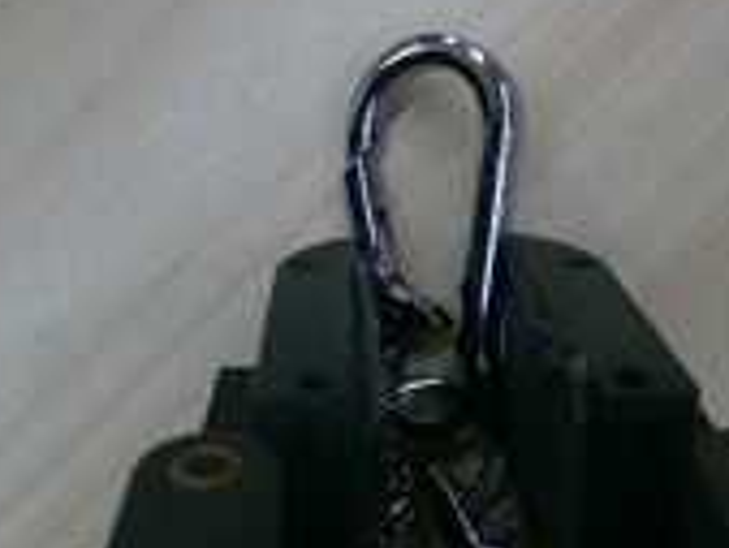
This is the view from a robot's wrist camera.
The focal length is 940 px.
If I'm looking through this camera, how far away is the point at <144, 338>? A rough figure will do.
Estimated at 4 in.
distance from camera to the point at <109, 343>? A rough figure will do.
Maybe 4 in.
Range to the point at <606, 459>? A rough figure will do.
That's 3 in.
